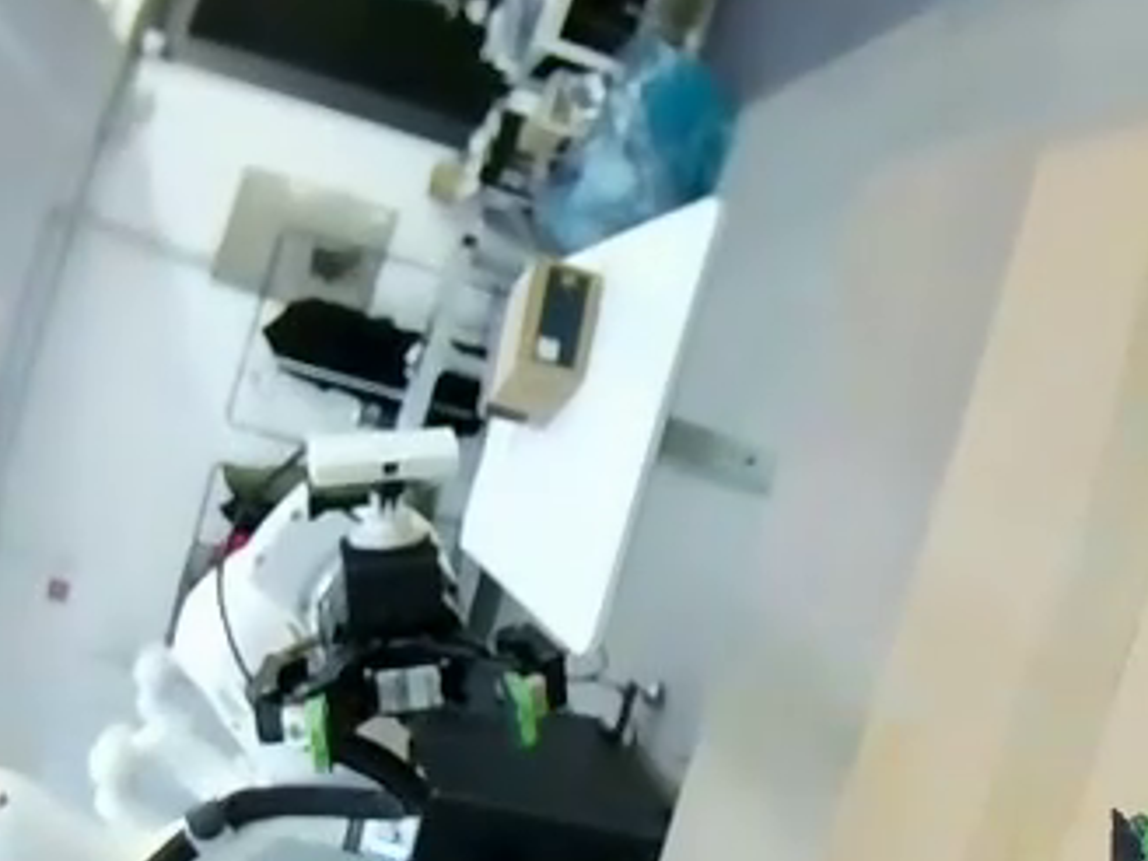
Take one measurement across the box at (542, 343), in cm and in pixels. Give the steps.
Real span ~ 27.8 cm
Endpoints: (523, 422), (563, 263)
Apparent span = sqrt((563 - 523)**2 + (422 - 263)**2) = 164 px
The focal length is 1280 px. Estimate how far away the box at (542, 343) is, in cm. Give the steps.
Depth = focal length * real span / apparent span = 1280 * 27.8 / 164 = 217.0 cm
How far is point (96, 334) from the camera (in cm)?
553.2
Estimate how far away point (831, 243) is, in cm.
334.3
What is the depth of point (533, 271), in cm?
206.1
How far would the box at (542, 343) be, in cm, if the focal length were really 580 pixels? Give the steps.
Depth = focal length * real span / apparent span = 580 * 27.8 / 164 = 98.3 cm
